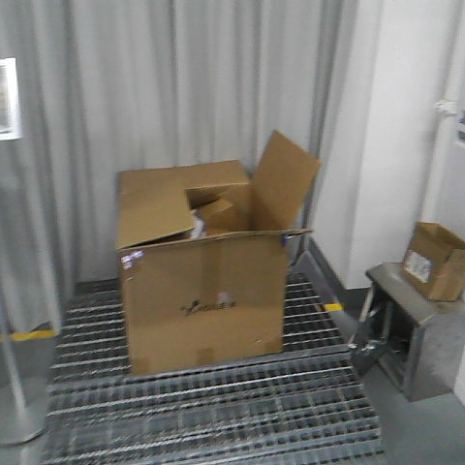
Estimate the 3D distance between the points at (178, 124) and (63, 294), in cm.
84.9
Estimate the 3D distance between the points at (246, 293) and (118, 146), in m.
0.814
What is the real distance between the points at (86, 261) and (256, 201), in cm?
80.9
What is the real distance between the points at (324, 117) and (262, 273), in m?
0.781
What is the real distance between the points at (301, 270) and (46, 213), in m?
1.086
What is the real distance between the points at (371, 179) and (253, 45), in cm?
69.5
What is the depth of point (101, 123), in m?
1.822
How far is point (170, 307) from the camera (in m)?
1.452
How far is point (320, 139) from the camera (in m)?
1.928
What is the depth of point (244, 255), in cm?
143.1
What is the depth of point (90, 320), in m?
1.859
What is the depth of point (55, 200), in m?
1.888
